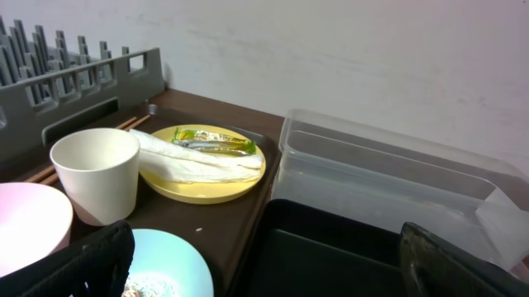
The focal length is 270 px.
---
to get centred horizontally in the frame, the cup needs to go right.
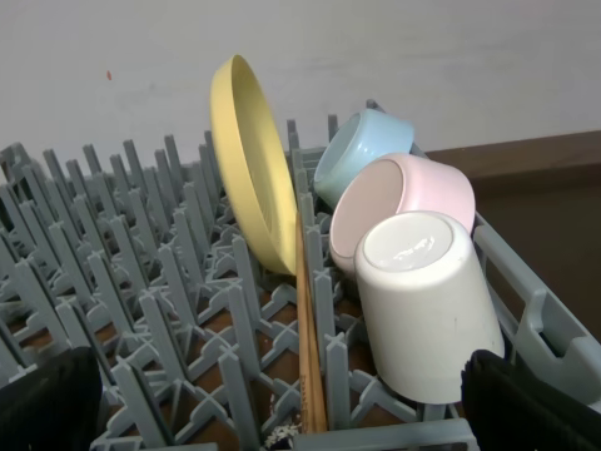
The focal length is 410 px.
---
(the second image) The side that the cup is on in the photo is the right.
